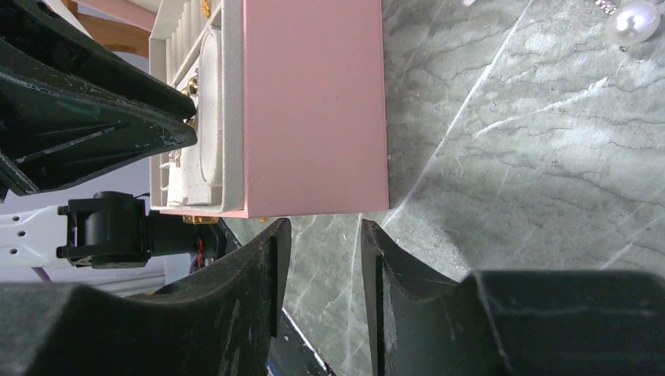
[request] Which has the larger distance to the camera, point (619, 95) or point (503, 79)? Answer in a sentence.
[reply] That would be point (503, 79).
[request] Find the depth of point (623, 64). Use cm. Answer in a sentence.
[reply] It's roughly 10.0 cm from the lens.
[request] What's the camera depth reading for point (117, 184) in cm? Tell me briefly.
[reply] Looks like 67.1 cm.
